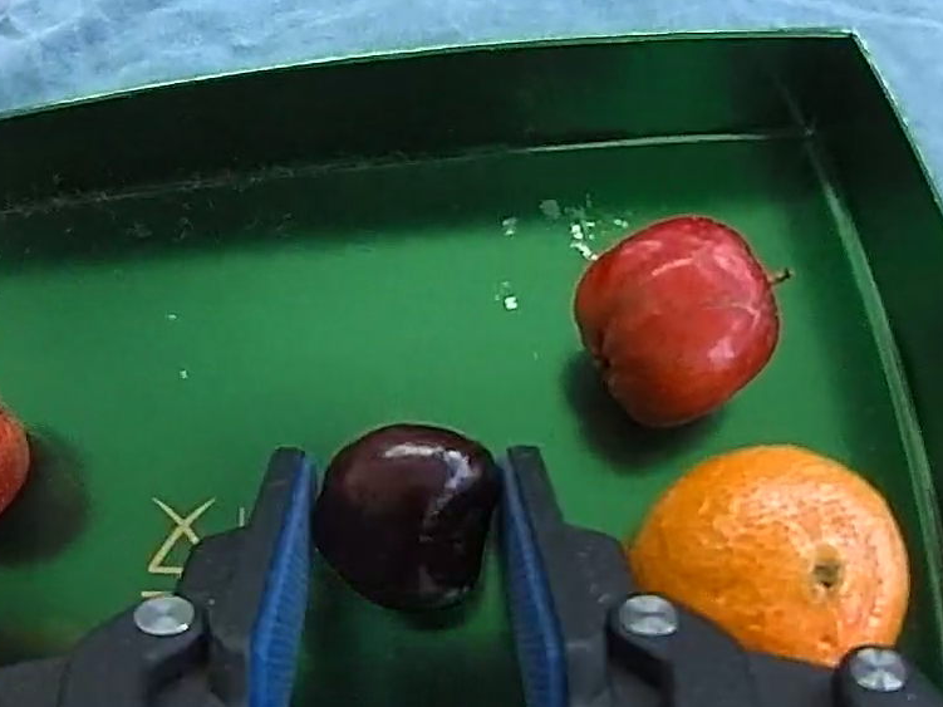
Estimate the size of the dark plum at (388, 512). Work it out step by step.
True span ≈ 2.6 cm
Edge pixels: (320, 493), (489, 541)
Apparent span = √((489 - 320)² + (541 - 493)²) = 176 px
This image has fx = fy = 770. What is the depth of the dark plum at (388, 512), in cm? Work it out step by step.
Depth = focal length × true span / apparent span = 770 × 2.6 / 176 = 11.4 cm
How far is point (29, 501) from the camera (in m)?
0.140
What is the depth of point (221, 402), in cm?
14.8
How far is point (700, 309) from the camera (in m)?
0.116
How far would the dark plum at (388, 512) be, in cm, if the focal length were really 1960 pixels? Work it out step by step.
Depth = focal length × true span / apparent span = 1960 × 2.6 / 176 = 29.0 cm
